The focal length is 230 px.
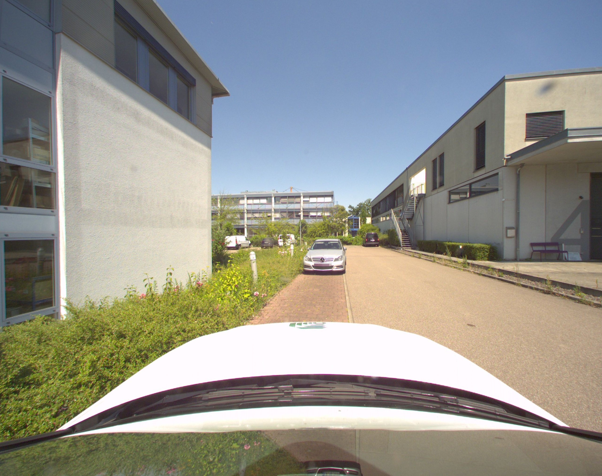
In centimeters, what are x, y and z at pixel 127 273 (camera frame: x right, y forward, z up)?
(-518, 689, -103)

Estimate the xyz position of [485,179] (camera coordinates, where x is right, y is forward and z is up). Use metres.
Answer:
(10.61, 12.83, 3.34)

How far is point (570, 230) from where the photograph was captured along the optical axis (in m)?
10.8

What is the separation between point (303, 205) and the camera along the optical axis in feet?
151

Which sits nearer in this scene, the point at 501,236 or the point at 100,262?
the point at 100,262

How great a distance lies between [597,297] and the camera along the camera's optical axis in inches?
202

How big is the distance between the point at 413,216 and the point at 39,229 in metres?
27.1

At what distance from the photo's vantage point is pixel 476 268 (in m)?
9.64

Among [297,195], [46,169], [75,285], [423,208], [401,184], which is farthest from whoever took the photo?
[297,195]

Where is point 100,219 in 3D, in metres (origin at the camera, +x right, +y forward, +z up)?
(-5.34, 6.14, 0.48)

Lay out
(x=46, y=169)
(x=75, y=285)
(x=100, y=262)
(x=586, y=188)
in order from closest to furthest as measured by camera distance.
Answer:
1. (x=46, y=169)
2. (x=75, y=285)
3. (x=100, y=262)
4. (x=586, y=188)

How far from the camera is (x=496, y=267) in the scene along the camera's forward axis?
8.85 m

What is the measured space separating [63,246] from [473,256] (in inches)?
636

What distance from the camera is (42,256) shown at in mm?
5731

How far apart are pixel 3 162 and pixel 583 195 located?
2041cm

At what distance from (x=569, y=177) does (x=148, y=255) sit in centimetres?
1871

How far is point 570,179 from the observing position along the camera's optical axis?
10764 mm

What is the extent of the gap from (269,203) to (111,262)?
137 feet

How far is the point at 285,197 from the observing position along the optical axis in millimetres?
46904

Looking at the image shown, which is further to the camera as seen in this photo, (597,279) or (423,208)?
(423,208)

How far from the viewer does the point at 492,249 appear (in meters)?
11.4

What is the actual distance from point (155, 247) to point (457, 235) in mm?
17852

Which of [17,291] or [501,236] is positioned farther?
[501,236]
